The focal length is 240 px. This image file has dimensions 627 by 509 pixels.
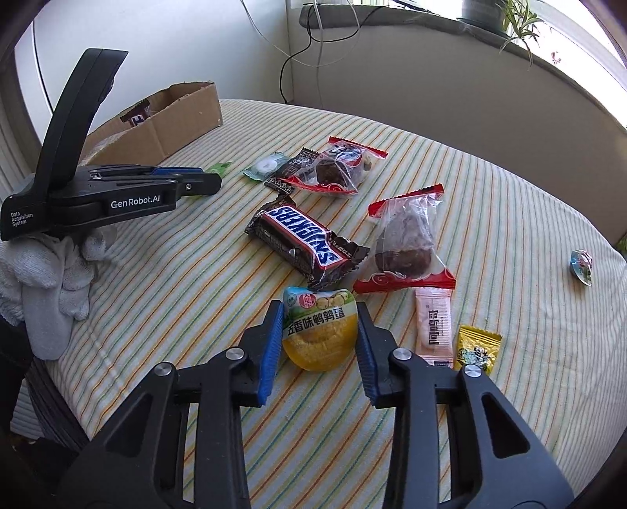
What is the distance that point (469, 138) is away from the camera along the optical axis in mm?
451

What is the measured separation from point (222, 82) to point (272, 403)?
593 mm

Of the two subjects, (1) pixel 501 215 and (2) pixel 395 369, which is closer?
(2) pixel 395 369

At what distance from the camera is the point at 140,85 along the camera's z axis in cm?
27.4

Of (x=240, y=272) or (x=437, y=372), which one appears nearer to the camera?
(x=437, y=372)

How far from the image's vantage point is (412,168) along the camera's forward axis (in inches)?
8.09

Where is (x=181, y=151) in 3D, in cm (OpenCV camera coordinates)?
(-16.5, -11.9, 25.0)

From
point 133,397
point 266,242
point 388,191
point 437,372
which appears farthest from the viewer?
point 388,191

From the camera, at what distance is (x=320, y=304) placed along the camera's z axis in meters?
0.11

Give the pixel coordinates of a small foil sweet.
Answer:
[581,266]

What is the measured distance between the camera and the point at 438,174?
20.1cm

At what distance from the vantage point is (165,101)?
31.0 cm

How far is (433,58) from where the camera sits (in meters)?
0.36

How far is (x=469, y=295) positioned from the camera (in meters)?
0.13

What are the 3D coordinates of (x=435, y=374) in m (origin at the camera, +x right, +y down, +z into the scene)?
(0.041, 0.044, 0.067)

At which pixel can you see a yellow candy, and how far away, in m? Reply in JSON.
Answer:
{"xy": [475, 348], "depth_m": 0.102}

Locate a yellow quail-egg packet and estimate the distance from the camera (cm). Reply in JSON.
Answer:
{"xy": [320, 329], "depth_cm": 10.4}

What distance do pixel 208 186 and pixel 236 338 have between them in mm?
126

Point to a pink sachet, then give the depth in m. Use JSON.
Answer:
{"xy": [433, 327], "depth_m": 0.114}

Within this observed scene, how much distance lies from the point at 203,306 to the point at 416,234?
12.5 centimetres

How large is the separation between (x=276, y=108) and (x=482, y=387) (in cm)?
36.6
